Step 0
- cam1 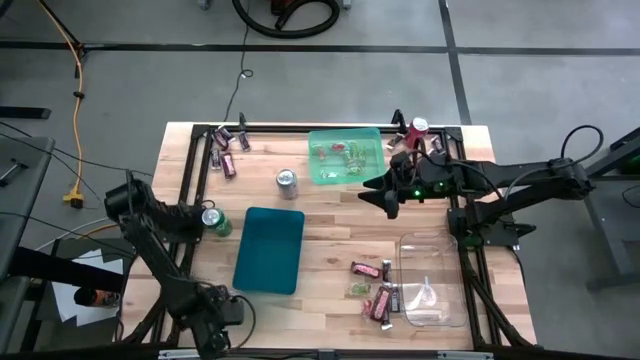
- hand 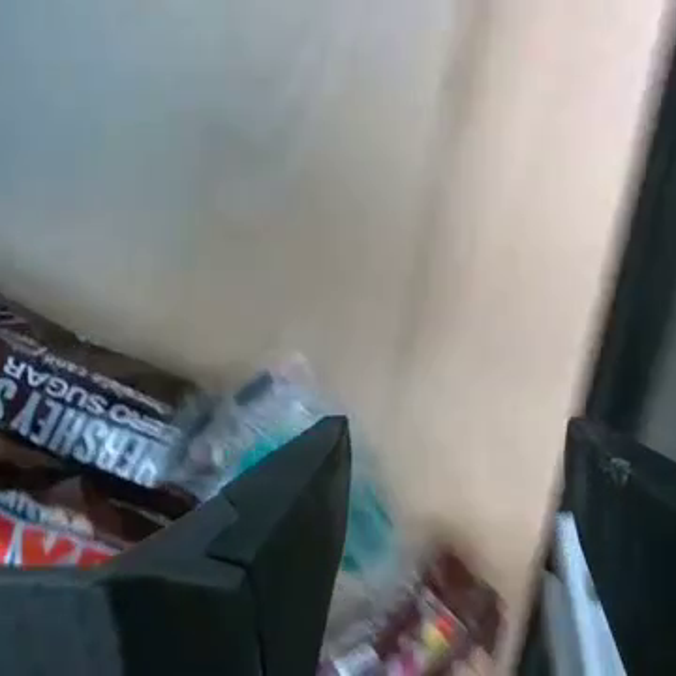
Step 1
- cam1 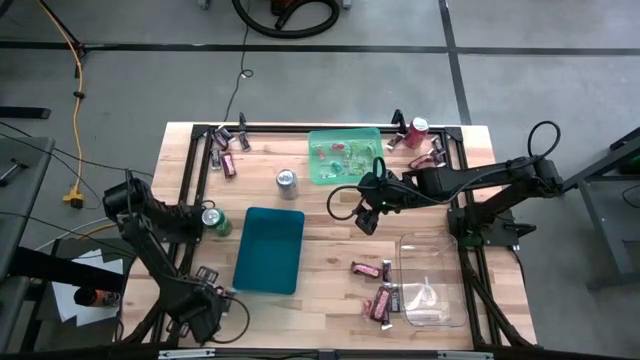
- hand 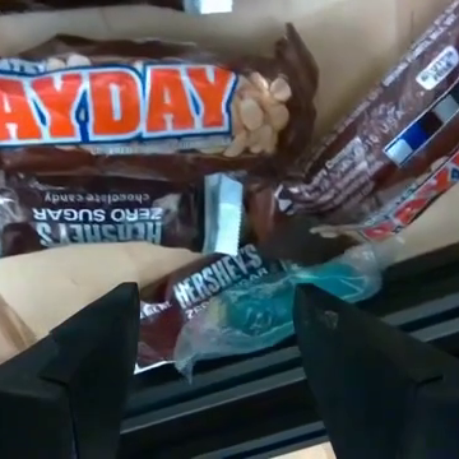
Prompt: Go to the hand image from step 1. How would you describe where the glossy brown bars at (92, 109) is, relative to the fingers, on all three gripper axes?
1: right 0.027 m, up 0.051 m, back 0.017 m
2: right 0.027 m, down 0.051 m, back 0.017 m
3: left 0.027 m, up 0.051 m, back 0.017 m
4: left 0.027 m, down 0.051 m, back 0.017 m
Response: 3

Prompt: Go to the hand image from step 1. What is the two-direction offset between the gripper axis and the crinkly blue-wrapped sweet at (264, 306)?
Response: Right 0.016 m, down 0.012 m.

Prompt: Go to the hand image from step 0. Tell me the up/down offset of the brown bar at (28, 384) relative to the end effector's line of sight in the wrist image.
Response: Up 0.009 m.

